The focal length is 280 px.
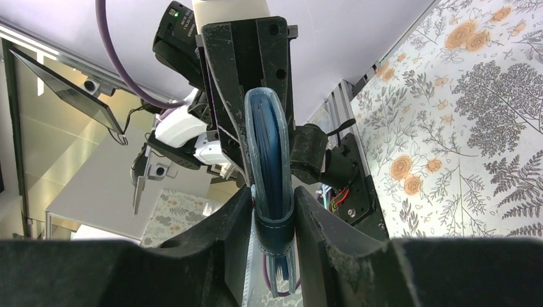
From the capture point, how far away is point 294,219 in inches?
5.09

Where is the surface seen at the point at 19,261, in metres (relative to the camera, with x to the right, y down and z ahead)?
(-0.030, 0.012, 0.033)

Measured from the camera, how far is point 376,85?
0.57m

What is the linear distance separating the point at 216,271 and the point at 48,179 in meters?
4.49

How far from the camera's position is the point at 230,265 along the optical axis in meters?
0.08

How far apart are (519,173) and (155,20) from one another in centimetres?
70.6

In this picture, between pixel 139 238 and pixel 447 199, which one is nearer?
pixel 447 199

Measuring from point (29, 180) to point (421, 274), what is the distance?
4.67 metres

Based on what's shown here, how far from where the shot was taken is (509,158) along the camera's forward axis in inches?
11.29

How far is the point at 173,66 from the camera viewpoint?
0.29 metres

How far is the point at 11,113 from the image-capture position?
9.094 feet

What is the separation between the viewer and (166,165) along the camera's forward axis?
0.86 meters

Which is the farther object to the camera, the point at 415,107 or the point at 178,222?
the point at 178,222

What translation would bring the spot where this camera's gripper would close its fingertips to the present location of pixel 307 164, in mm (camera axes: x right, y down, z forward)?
(53, -6, 291)

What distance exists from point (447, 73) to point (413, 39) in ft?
0.47

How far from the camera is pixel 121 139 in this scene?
0.93m

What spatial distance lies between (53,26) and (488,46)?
88.4 cm

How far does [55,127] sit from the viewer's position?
3028mm

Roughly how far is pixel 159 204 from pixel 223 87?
2278mm

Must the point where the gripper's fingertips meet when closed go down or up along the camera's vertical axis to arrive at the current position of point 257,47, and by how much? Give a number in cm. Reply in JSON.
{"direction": "up", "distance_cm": 10.0}

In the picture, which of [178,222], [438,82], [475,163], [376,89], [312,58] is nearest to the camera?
[475,163]

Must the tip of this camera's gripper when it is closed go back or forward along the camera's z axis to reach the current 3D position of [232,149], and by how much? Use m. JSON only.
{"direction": "forward", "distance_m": 0.078}

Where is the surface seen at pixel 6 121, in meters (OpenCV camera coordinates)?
(-2.773, -0.361, 2.843)

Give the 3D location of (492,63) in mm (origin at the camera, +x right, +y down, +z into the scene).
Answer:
(278, -119, 349)

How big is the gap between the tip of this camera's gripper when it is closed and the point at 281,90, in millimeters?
82

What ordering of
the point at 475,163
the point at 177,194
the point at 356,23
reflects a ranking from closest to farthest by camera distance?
the point at 475,163 → the point at 356,23 → the point at 177,194

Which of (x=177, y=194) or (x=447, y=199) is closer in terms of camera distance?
(x=447, y=199)
